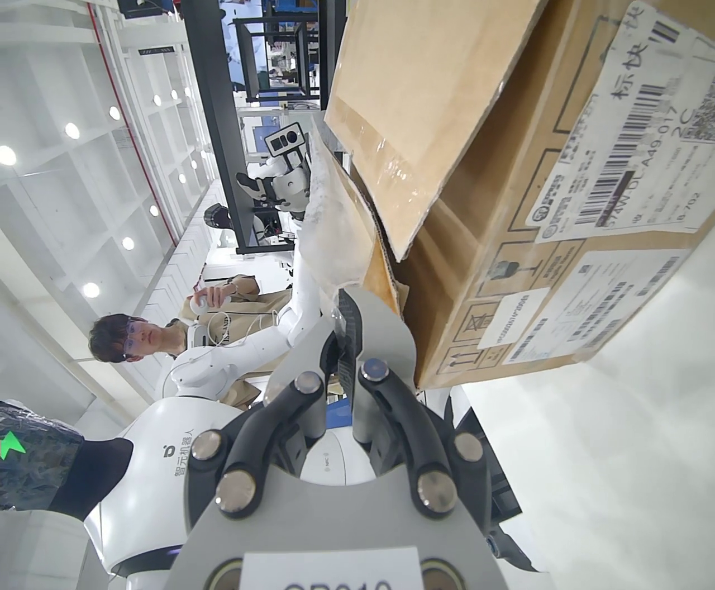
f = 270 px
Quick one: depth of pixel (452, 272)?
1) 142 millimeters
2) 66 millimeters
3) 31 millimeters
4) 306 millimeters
1
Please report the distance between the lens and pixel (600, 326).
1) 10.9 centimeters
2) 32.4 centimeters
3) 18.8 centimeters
3
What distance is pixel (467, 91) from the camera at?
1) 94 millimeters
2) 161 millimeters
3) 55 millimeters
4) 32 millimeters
1
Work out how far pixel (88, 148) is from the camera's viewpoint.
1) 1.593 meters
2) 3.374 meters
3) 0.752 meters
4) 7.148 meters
2
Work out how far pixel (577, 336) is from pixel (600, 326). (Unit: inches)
0.7 inches
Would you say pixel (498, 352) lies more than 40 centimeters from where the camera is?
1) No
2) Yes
1
